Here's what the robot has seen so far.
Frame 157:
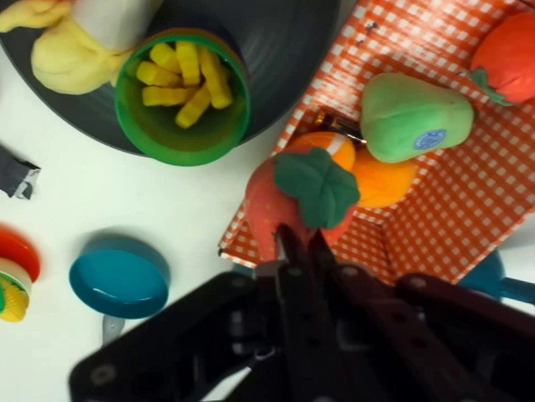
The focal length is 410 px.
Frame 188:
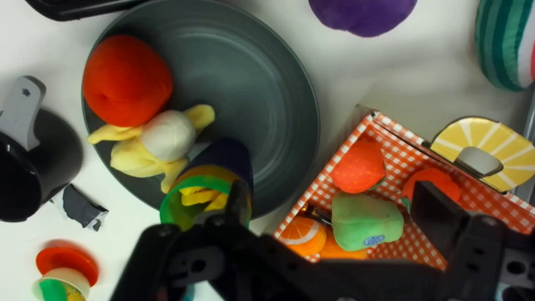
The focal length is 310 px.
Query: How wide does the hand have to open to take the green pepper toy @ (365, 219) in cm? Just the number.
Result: 5.5
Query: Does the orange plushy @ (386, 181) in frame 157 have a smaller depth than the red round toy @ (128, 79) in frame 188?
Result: No.
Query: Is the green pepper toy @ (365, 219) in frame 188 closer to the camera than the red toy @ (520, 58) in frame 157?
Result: No.
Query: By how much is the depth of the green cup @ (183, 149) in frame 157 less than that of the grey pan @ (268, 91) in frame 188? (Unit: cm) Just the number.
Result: 6.0
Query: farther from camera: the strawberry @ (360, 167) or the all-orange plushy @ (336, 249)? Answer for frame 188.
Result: all-orange plushy
